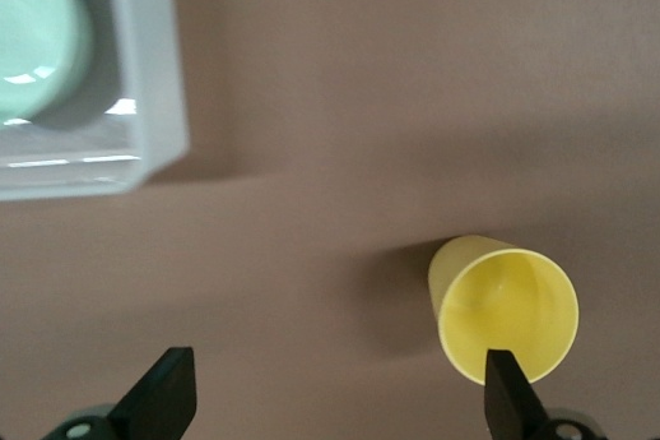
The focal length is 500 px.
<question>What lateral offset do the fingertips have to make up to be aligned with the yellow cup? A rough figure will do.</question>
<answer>right 10 centimetres</answer>
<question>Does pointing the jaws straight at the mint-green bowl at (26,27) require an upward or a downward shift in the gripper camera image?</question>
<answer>up</answer>
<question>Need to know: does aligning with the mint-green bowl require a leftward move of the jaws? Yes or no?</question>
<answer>yes</answer>
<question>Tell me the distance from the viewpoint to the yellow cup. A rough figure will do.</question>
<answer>~34 centimetres</answer>
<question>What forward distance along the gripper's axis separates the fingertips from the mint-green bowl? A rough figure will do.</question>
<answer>~15 centimetres</answer>
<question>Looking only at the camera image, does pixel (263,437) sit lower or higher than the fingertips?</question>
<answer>lower</answer>
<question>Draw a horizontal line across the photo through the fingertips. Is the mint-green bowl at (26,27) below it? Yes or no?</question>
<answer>no</answer>
